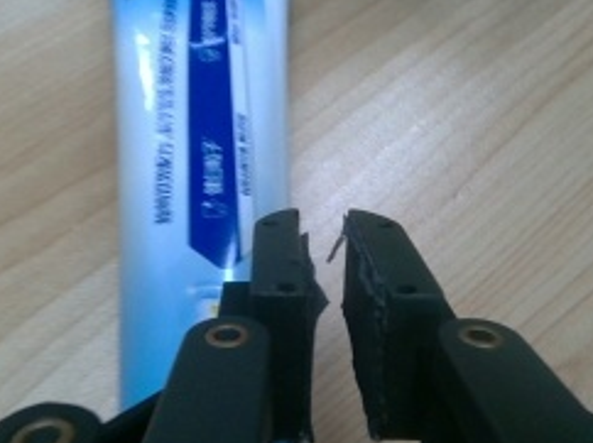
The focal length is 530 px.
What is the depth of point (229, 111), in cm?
12.7
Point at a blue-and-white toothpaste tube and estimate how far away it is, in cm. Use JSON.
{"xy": [199, 18], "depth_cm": 13.7}
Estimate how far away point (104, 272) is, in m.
0.141
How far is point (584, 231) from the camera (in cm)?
15.2
